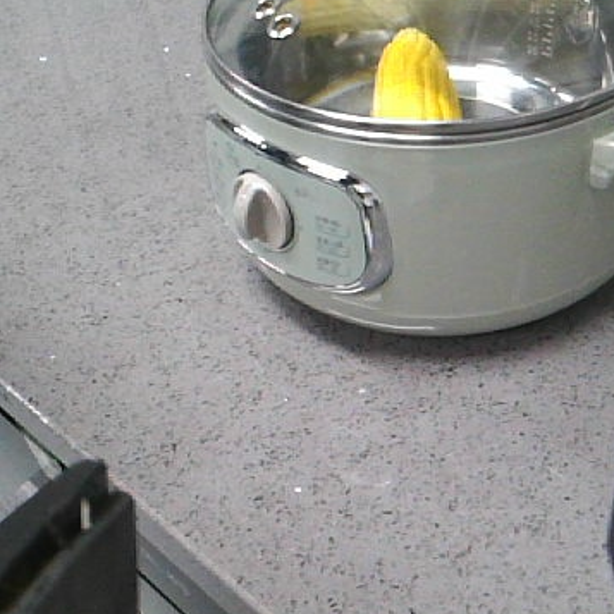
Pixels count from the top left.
If the photo were rotated a quarter turn counterclockwise, would the pot at x=480, y=221 end up nearer the bottom or top?
a. bottom
b. top
b
If the photo is flipped horizontally, on which side of the yellow corn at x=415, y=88 would the round knob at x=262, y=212 appear: left or right?
a. left
b. right
b
Where, left or right, would the yellow corn be in a left-right mirrored copy of the picture?
a. right
b. left
b
Scanning the gripper right-to-left across the camera view, does it line up with the round knob after or before crossing where it is now?
a. before
b. after
b
